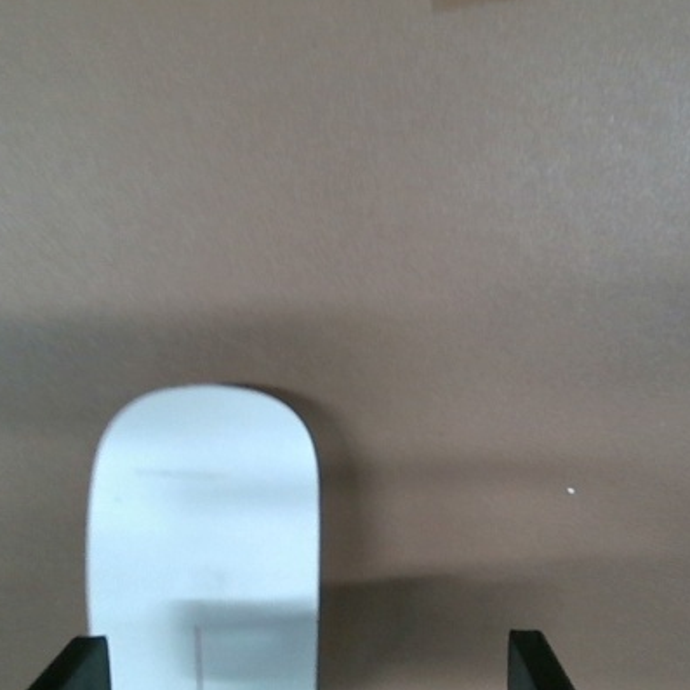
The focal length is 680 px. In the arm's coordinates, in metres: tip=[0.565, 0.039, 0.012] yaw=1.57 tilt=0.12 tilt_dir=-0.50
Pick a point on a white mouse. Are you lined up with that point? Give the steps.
White mouse: at (204, 484)
Spot straight below the gripper: (316, 626)
Offset right in the image ≈ -0.027 m
Offset up in the image ≈ 0.038 m
Image right, in the arm's axes = (cos(yaw), sin(yaw)) = (cos(1.57), sin(1.57)) = (0.001, 1.000)
Image up, in the arm's axes = (-sin(yaw), cos(yaw)) = (-1.000, 0.001)
Move = offset right × image right + offset up × image up = -0.027 × (0.001, 1.000) + 0.038 × (-1.000, 0.001) = (-0.038, -0.027) m
Target = tip + move = (0.565, 0.039) + (-0.038, -0.027) = (0.527, 0.012) m
Distance to move = √((-0.038)² + (-0.027)²) = 0.047 m
Lined up (within 0.02 m)? 0.047 ≥ 0.02, so no
